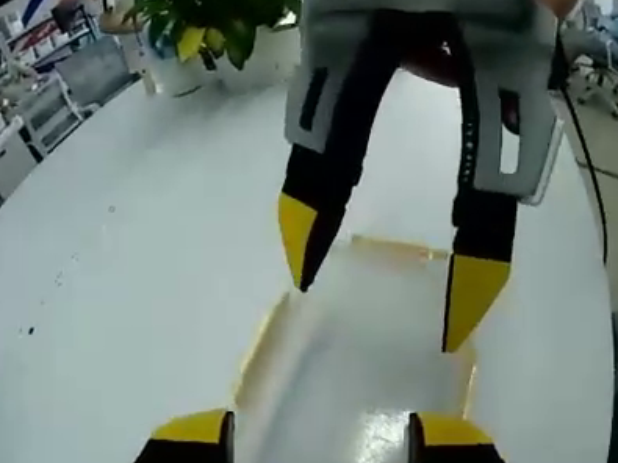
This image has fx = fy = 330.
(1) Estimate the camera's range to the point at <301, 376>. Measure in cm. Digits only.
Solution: 22.3
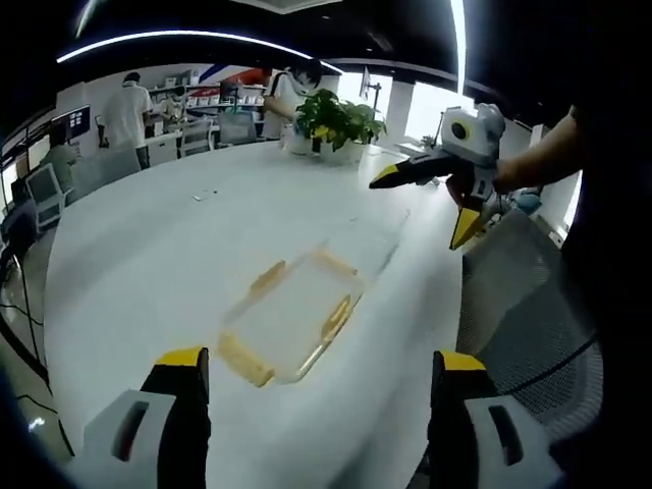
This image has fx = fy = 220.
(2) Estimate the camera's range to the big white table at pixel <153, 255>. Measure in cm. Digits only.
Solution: 28.3
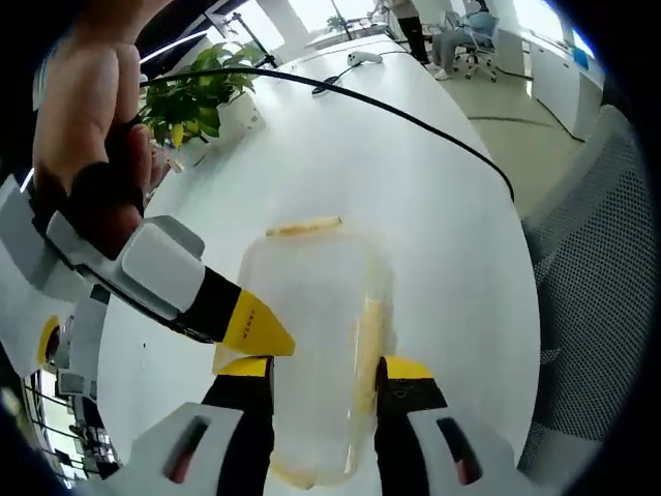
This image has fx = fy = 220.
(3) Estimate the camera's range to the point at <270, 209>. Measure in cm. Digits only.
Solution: 30.9
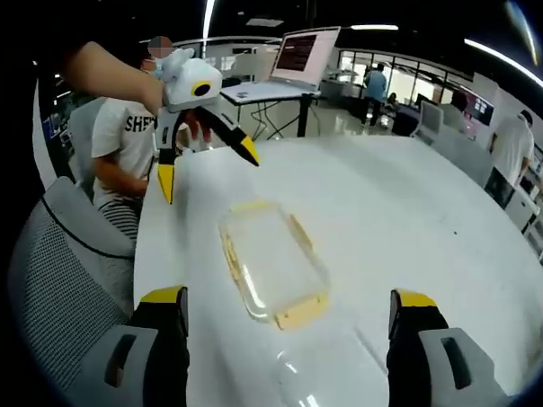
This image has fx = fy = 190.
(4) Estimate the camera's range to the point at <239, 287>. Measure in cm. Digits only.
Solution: 21.3
